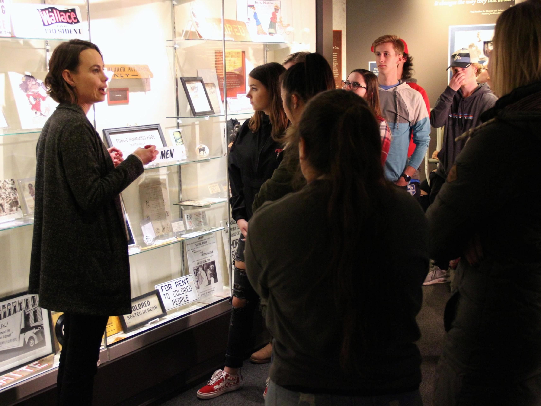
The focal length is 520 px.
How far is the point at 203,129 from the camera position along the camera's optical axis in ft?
11.0

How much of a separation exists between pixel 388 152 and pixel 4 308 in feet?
7.90

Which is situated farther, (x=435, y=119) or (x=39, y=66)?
(x=435, y=119)

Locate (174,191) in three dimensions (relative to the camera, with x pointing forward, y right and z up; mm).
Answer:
(3278, -607, 72)

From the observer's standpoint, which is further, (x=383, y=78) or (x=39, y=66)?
(x=383, y=78)

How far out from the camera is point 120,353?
2628 mm

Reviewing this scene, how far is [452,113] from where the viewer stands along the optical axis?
413 cm

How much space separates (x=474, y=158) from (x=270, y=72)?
1.53m

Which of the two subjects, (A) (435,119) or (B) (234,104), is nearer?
(B) (234,104)

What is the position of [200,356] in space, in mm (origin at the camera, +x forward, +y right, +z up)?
(3037, -414, -905)

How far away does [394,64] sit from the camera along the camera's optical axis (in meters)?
3.74

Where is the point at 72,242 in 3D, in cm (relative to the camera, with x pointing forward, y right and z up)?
(194, -74, -15)

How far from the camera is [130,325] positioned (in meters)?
2.89

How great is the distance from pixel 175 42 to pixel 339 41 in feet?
9.51

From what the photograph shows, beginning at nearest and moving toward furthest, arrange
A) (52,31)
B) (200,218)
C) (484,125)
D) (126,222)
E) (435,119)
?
(484,125) → (52,31) → (126,222) → (200,218) → (435,119)

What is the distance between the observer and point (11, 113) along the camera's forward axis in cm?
239

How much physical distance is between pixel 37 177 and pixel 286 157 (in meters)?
1.04

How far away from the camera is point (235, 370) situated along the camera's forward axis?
2910 millimetres

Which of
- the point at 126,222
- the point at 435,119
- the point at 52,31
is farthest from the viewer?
the point at 435,119

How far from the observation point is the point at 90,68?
2046 mm

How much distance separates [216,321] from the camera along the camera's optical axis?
3151 millimetres

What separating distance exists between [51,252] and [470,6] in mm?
5085

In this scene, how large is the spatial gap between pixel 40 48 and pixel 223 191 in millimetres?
1412
